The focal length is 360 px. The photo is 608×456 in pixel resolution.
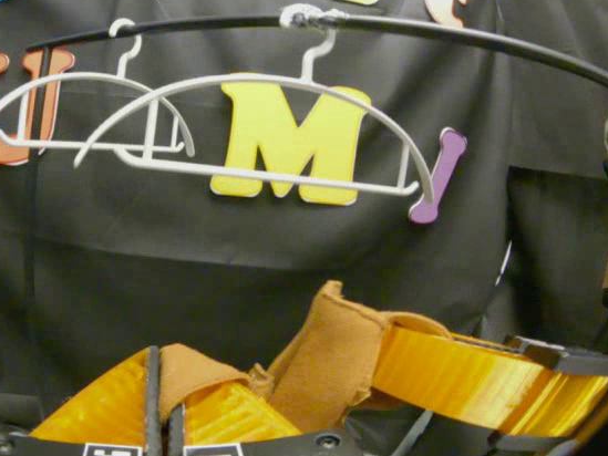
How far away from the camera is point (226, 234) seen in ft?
2.272

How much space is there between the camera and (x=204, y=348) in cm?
75.6

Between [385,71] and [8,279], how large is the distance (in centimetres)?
100.7

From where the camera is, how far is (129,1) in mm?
514

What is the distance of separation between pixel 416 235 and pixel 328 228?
0.843 feet

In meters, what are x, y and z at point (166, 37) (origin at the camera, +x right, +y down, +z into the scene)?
(-0.240, -0.431, 0.566)

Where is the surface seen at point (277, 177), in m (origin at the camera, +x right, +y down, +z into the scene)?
(-0.022, -0.049, 0.305)

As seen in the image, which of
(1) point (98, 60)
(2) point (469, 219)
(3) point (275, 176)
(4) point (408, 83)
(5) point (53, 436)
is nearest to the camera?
(5) point (53, 436)

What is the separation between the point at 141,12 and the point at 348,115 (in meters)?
0.489

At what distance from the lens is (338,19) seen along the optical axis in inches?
10.22

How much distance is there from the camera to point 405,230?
84.7cm

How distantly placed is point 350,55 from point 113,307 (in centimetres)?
80.0

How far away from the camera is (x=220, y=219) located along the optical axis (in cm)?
68.2

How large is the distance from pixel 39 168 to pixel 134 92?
26.2 centimetres

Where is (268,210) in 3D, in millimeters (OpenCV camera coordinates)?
(-71, -39, 712)

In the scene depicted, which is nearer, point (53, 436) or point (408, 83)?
point (53, 436)

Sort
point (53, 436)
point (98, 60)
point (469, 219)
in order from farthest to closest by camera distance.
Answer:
1. point (469, 219)
2. point (98, 60)
3. point (53, 436)

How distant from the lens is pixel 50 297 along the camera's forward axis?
0.601 m

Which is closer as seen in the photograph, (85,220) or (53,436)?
(53,436)

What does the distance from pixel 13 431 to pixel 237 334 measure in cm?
74.0

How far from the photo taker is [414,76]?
73.0 cm

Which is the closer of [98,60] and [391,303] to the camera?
[98,60]

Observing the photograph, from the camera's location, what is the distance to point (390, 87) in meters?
0.718
